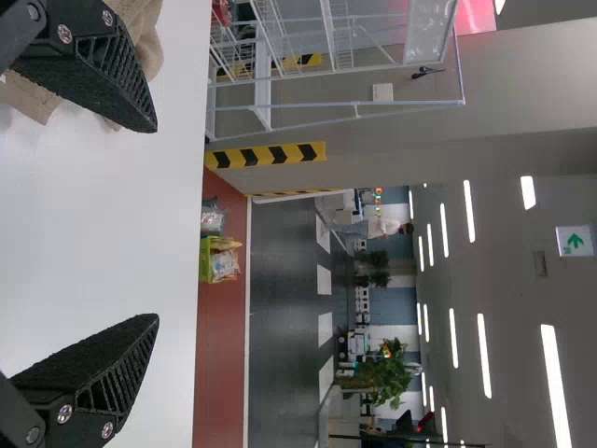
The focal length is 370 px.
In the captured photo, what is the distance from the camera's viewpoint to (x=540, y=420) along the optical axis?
3866 mm

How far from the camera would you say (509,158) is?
2.360 m

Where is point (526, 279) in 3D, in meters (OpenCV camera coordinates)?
(2.480, 0.642, 4.039)

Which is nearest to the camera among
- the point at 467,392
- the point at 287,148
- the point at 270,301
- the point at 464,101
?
the point at 464,101

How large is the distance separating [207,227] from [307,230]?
12.604 feet

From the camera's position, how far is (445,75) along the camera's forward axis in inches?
85.72

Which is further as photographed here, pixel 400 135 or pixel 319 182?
pixel 319 182

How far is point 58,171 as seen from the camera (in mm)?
324

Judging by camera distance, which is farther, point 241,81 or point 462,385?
point 462,385

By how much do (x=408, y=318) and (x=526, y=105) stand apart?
925.6 centimetres

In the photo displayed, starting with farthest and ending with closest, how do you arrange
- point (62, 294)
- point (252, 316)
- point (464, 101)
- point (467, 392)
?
point (467, 392) > point (252, 316) > point (464, 101) > point (62, 294)

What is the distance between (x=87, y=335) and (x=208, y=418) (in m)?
2.260

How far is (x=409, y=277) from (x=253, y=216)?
822.7 cm

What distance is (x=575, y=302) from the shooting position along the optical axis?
10.046 feet

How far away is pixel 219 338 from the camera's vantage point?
8.214 feet

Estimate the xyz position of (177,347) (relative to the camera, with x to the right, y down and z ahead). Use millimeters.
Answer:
(-169, 171, 494)

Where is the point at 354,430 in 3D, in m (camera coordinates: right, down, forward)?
(0.974, 3.986, 6.942)

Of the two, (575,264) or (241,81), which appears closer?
(241,81)

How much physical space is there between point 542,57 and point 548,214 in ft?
6.196

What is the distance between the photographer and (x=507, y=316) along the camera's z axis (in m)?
4.718

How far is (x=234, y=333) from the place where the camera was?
9.092 ft

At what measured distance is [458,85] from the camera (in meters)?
2.145

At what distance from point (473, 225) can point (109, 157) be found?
6.325m
